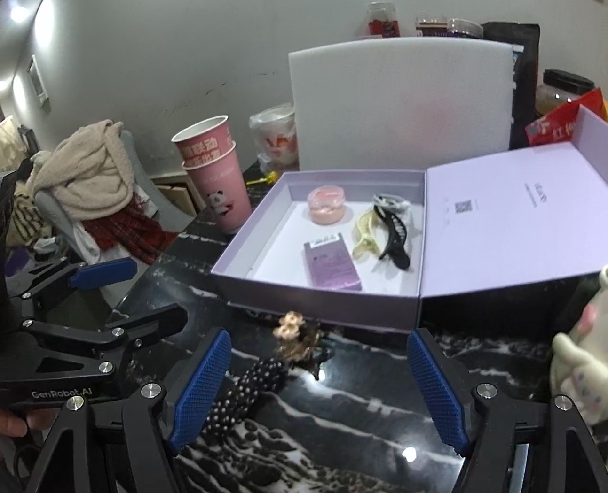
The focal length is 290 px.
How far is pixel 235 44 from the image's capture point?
0.605m

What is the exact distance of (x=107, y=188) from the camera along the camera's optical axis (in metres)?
0.812

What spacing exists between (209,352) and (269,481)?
179 millimetres

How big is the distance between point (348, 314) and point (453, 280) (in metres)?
0.107

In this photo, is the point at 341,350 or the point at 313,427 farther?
the point at 341,350

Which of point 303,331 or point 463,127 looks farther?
point 463,127

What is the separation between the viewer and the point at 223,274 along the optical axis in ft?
0.996

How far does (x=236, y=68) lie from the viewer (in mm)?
655

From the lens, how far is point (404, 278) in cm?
30.9

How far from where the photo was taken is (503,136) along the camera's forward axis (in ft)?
0.957

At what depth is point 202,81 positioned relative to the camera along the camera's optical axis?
28.47 inches

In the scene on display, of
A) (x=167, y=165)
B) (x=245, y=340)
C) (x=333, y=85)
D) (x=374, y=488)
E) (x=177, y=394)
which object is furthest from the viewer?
(x=167, y=165)

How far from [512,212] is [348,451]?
26.2 centimetres

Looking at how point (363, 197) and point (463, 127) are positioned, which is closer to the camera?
point (463, 127)

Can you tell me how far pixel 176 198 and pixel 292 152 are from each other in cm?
77.0

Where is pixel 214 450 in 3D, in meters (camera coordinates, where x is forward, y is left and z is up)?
(0.211, 0.086, -0.188)

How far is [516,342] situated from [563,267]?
0.325ft

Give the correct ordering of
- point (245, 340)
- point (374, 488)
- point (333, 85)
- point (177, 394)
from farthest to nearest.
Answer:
1. point (333, 85)
2. point (245, 340)
3. point (374, 488)
4. point (177, 394)

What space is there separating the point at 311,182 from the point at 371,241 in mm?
158

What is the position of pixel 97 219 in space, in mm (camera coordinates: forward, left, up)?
(786, 692, 93)

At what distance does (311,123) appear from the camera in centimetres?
45.2

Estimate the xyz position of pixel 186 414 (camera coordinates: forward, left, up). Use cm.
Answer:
(7.0, 3.5, -4.9)

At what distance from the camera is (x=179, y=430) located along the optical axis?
0.209ft
